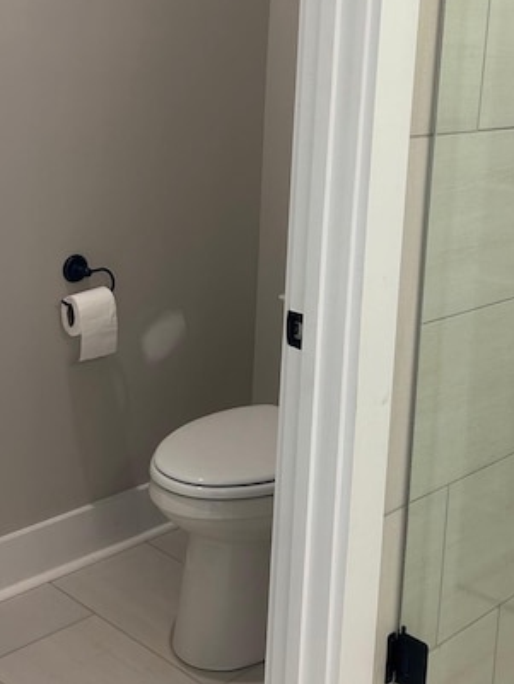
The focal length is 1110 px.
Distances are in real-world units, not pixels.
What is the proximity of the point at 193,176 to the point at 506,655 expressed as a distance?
4.46 ft

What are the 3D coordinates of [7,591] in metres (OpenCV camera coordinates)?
(-0.57, 0.57, 2.67)

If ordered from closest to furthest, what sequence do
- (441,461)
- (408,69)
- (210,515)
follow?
(408,69), (441,461), (210,515)

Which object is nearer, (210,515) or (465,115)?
(465,115)

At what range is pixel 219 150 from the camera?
2.84m

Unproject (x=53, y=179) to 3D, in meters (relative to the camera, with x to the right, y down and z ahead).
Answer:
(-0.45, -0.36, 2.49)

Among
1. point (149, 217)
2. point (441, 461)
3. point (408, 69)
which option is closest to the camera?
point (408, 69)

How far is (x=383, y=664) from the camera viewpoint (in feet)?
6.12

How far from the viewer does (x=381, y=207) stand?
1.56m

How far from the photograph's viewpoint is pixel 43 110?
95.2 inches

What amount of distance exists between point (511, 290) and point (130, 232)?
44.5 inches

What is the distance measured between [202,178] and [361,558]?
1348mm

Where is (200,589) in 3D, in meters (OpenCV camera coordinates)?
(-0.12, 0.51, 2.42)

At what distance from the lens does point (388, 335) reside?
1.65 m

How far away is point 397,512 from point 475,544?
229 mm

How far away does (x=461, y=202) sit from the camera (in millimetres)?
1700

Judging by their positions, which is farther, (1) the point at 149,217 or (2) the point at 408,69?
(1) the point at 149,217

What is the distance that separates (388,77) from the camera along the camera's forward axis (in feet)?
4.91

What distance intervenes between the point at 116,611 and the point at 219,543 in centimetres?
42

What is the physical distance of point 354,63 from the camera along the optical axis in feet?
4.88

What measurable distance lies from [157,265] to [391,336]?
1221 mm

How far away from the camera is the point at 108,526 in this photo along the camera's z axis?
9.38 ft

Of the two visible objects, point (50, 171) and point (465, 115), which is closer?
point (465, 115)
